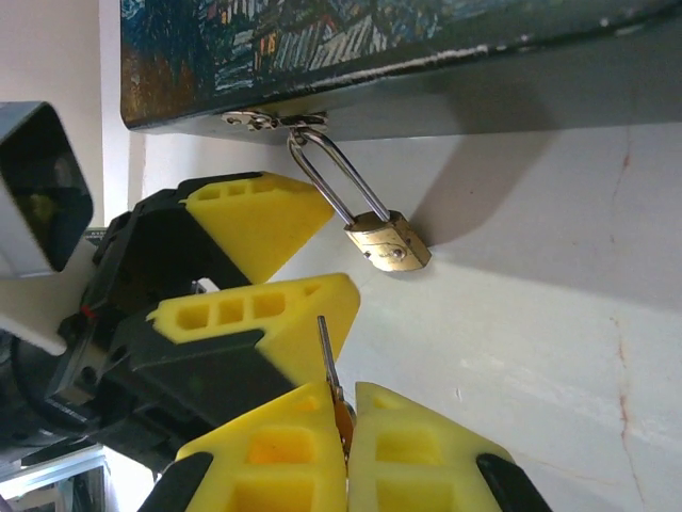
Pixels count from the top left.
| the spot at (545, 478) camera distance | 14.6 centimeters |
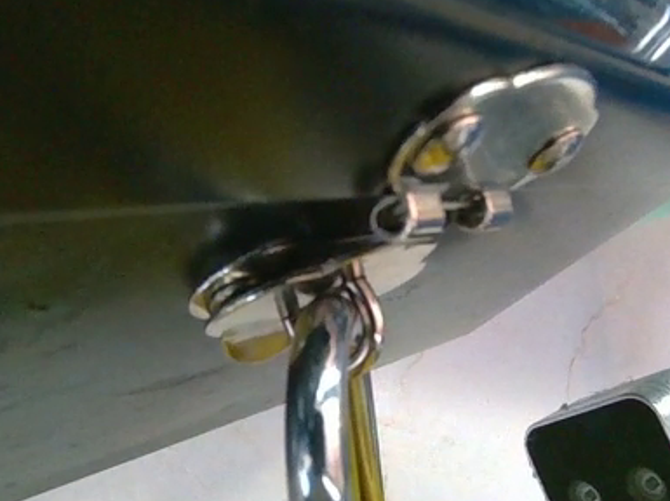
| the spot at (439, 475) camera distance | 23.0 centimeters |
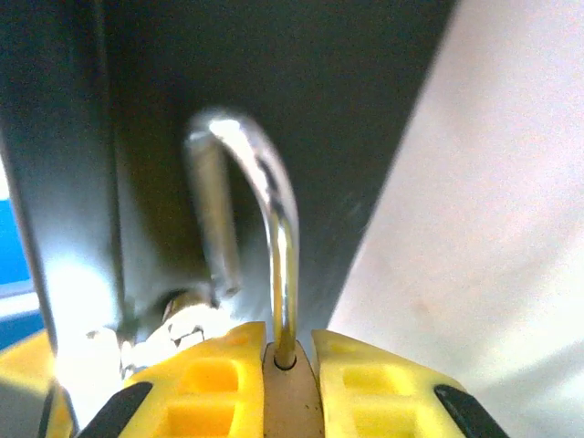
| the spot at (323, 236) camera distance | 12.0 centimeters |
